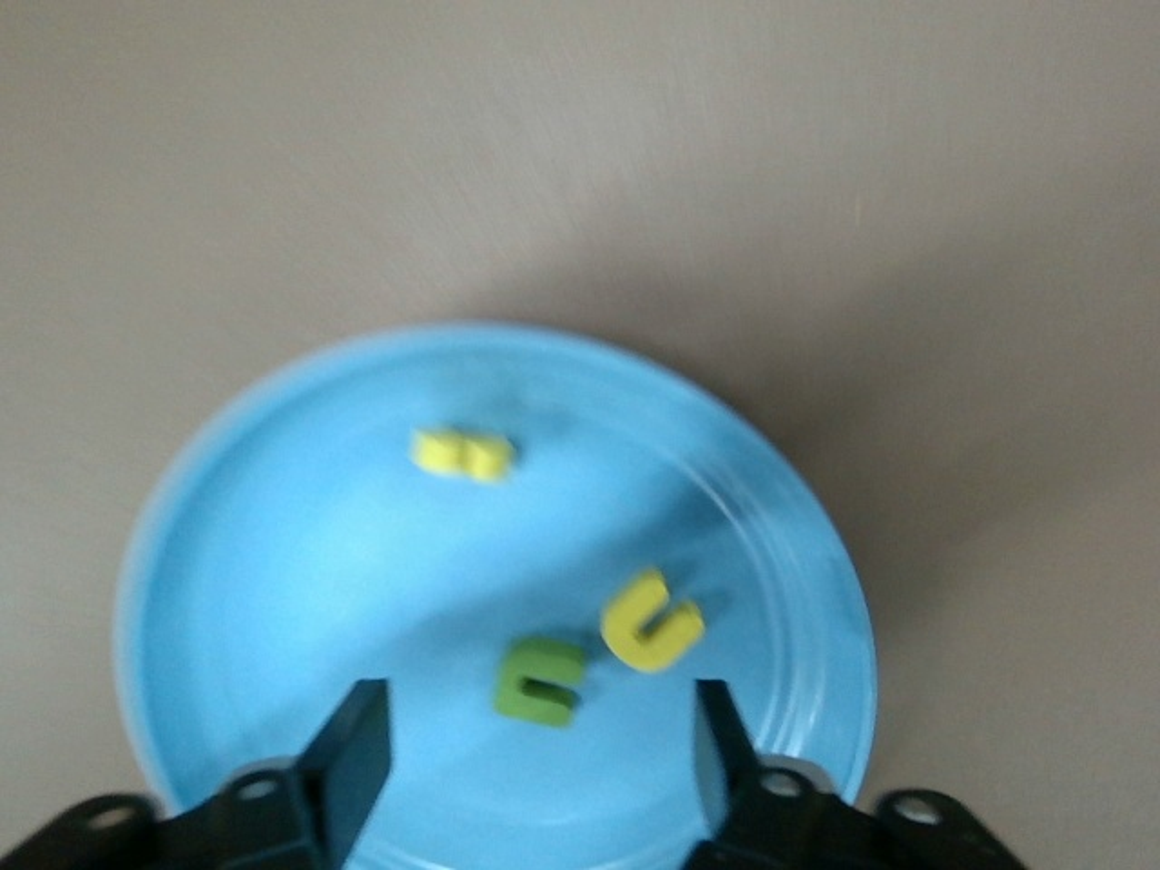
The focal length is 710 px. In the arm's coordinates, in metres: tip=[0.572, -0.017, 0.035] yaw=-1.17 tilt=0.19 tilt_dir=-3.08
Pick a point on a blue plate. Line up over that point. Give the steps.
Blue plate: pixel (299, 562)
Spot straight below the gripper: (557, 625)
Offset right in the image ≈ -0.073 m
Offset up in the image ≈ 0.019 m
Image right, in the arm's axes = (cos(yaw), sin(yaw)) = (cos(-1.17), sin(-1.17)) = (0.390, -0.921)
Image up, in the arm's axes = (-sin(yaw), cos(yaw)) = (0.921, 0.390)
Move = offset right × image right + offset up × image up = -0.073 × (0.390, -0.921) + 0.019 × (0.921, 0.390) = (-0.011, 0.075) m
Target = tip + move = (0.572, -0.017) + (-0.011, 0.075) = (0.561, 0.058) m
Length of the move = √((-0.011)² + 0.075²) = 0.076 m
Lined up to begin with (within 0.02 m)? 0.076 ≥ 0.02, so no
